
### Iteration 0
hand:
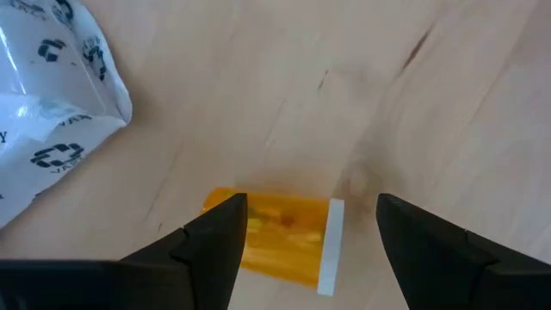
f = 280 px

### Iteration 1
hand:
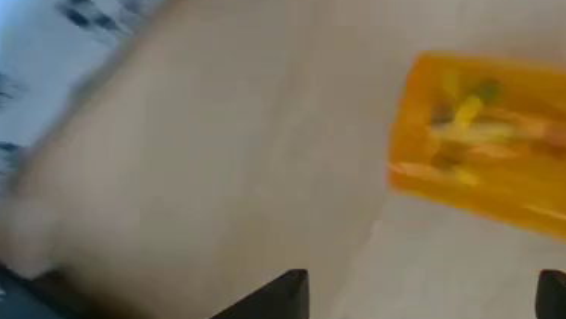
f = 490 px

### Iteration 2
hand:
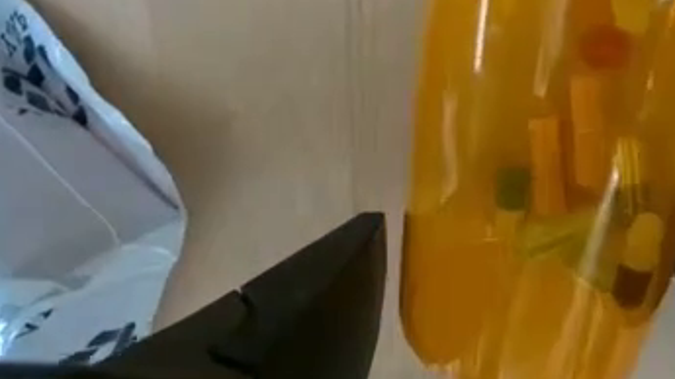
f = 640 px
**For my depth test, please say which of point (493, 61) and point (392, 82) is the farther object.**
point (392, 82)

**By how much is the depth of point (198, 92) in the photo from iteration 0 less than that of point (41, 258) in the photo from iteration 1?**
2.1 in

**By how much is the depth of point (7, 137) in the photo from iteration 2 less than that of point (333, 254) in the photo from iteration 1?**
1.7 in

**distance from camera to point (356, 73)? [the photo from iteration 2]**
4.5 in

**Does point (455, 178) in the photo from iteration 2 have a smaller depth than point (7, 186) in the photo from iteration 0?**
yes

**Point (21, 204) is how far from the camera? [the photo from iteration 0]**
6.4 in

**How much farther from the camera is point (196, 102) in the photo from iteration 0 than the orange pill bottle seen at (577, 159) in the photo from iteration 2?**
3.8 in

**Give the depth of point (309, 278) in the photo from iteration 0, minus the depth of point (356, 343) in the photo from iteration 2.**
1.4 in

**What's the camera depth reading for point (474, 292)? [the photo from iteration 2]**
3.4 in

